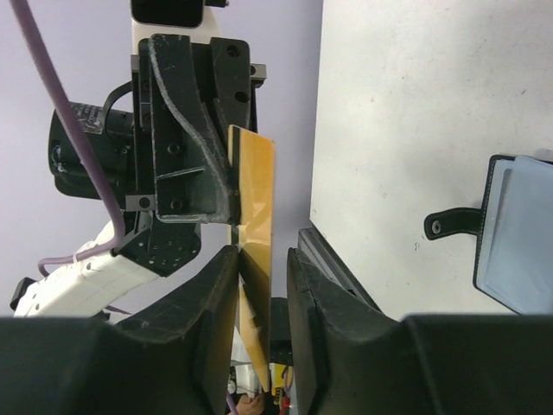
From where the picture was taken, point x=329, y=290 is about 9.6 cm away.
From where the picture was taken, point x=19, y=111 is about 63.4 cm away.
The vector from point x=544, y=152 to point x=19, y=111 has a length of 74.3 cm.
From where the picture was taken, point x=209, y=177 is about 16.5 cm away.
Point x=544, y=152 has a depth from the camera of 23.5 cm.
